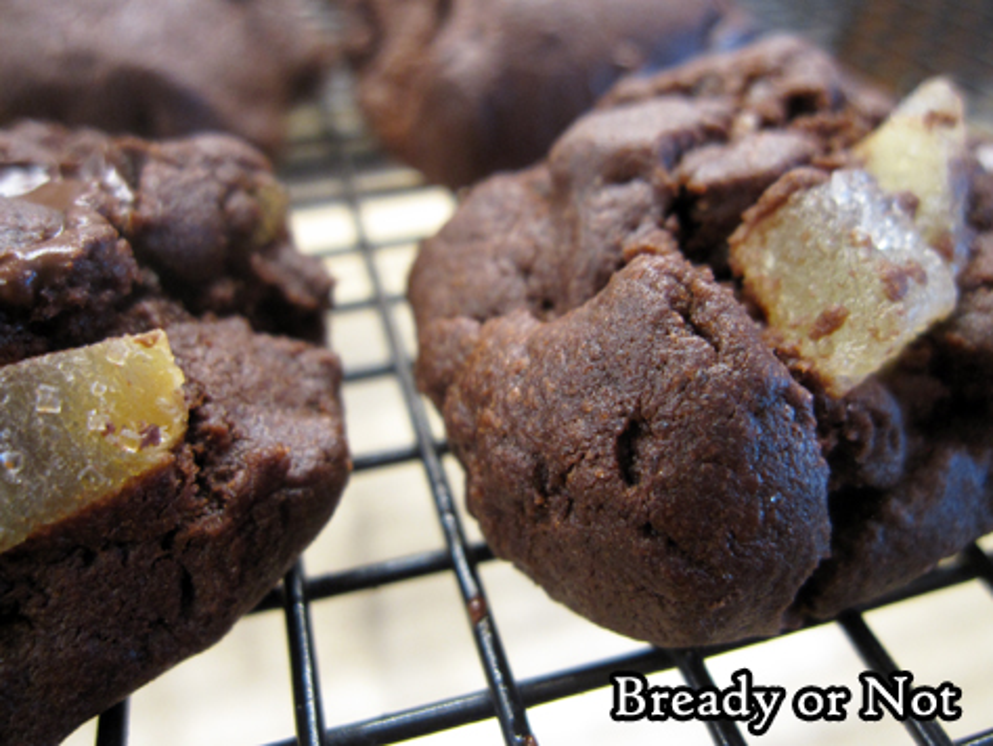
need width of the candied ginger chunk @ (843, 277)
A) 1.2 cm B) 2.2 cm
A
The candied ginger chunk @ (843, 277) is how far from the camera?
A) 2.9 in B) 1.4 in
A
